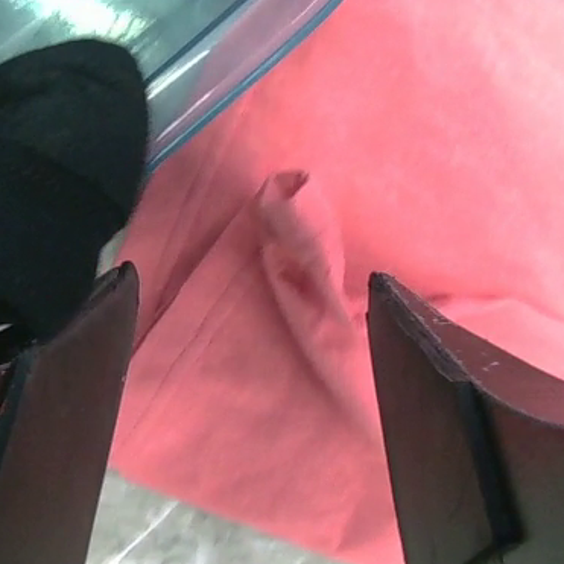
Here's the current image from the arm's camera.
**I need to center on the pink cloth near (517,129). Shift left or right?**
right

**Please estimate how far the pink cloth lies ahead of the gripper tips along its pointing axis. Measure in mm. Just the number.**
82

